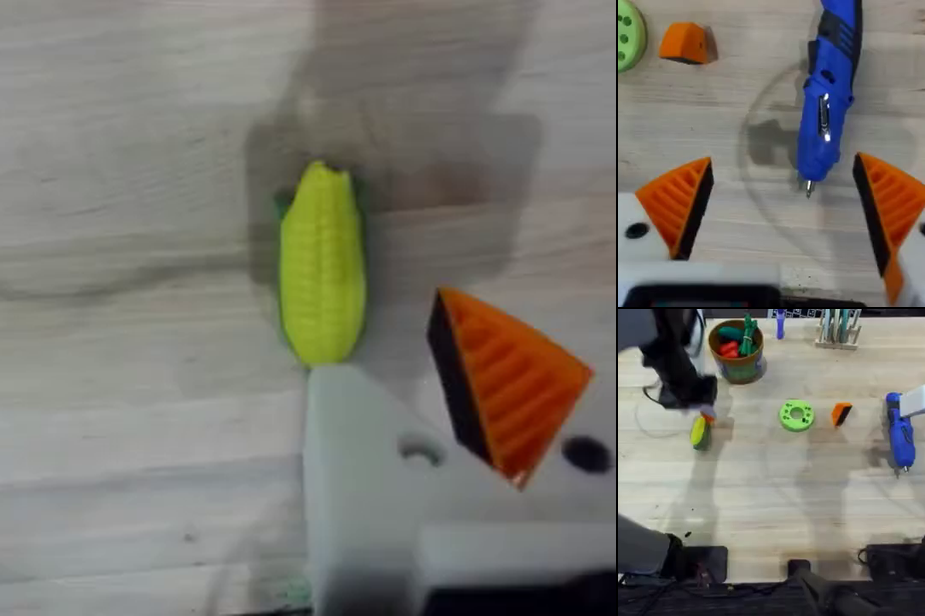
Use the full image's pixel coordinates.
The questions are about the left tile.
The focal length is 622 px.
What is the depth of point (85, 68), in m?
0.21
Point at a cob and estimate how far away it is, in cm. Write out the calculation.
Position in the image: (322, 266)
Opposite edges: (279, 264), (365, 264)
Size in pixels = 365 − 279 = 86 px
Actual size ≈ 3.1 cm
Distance from the camera = focal length × actual size ÷ size in pixels = 622 × 3.1 ÷ 86 = 22.4 cm
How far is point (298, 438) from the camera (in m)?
0.30
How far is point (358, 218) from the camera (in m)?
0.22
